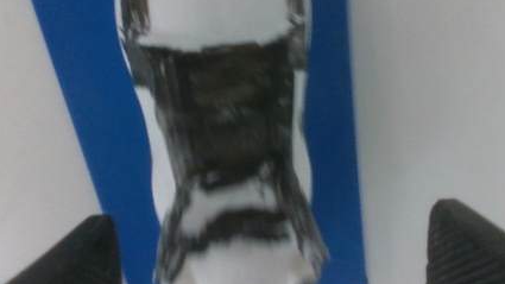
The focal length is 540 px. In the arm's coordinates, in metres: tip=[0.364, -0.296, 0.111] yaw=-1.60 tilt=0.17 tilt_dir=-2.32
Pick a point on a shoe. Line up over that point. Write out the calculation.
Shoe: pixel (222, 112)
Going straight down, the gripper lands at: (279, 214)
Error right in the picture ~ -0.011 m
Error up in the picture ~ 0.023 m
Picture right, in the arm's axes = (cos(yaw), sin(yaw)) = (cos(-1.60), sin(-1.60)) = (-0.029, -1.000)
Picture up, in the arm's axes = (-sin(yaw), cos(yaw)) = (1.000, -0.029)
Move = error right * picture right + error up * picture up = -0.011 * (-0.029, -1.000) + 0.023 * (1.000, -0.029) = (0.023, 0.010) m
Target = tip + move = (0.364, -0.296) + (0.023, 0.010) = (0.387, -0.286) m
Distance to move = sqrt(0.023**2 + 0.010**2) = 0.025 m
Lined up already (within 0.02 m)? 0.025 >= 0.02, so no
